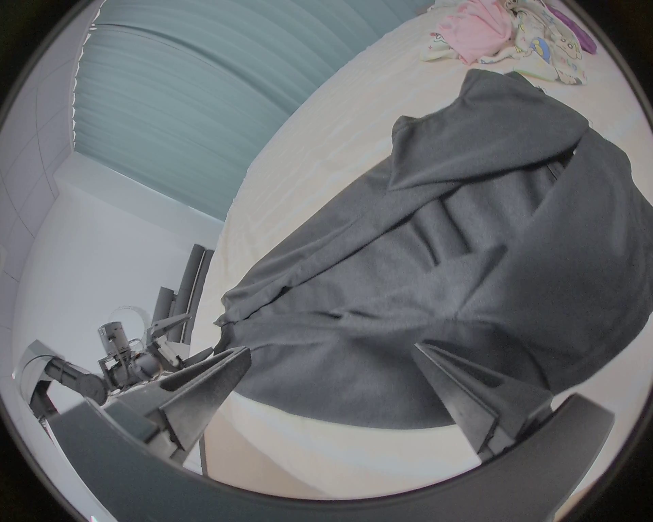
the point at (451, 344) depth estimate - 0.077 meters.
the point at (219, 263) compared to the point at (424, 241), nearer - The point at (424, 241).
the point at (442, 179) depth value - 0.109 meters.
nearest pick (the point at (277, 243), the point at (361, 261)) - The point at (361, 261).
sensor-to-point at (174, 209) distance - 1.757 meters.
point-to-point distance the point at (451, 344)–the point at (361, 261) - 0.097 meters.
